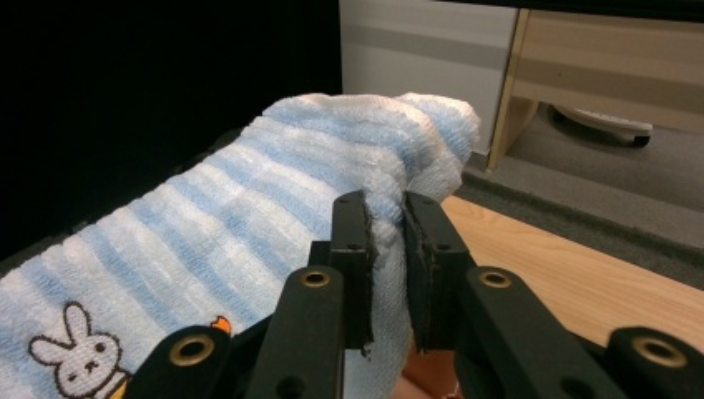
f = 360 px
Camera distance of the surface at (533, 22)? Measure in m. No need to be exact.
Somewhere near 1.10 metres.
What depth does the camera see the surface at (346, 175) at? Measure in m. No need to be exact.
0.14 metres, roughly.
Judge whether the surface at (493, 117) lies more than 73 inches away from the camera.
nope
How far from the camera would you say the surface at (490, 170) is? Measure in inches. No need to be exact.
Roughly 57 inches.
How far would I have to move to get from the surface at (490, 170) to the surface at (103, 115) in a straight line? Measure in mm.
I get 1398 millimetres.
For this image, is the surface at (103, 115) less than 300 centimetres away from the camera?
yep
